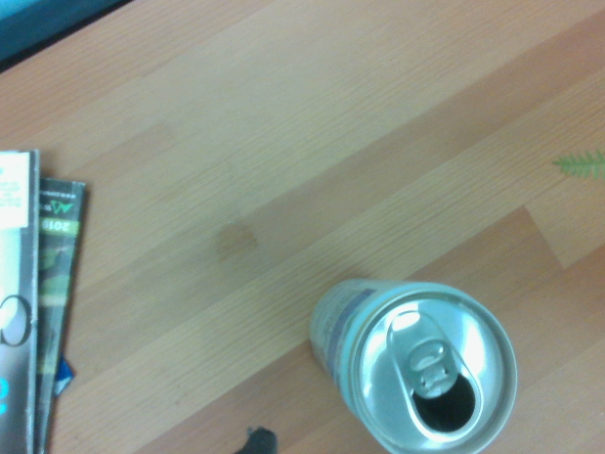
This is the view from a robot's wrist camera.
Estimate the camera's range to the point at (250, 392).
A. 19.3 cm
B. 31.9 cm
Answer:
B
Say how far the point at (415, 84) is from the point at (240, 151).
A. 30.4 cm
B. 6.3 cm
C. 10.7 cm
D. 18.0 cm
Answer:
C
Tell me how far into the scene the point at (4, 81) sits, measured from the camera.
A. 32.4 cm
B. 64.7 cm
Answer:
A
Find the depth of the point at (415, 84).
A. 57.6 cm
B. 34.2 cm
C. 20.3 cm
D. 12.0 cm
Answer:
B
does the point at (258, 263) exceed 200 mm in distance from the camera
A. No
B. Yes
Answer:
B
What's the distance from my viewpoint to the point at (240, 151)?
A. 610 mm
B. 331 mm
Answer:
B
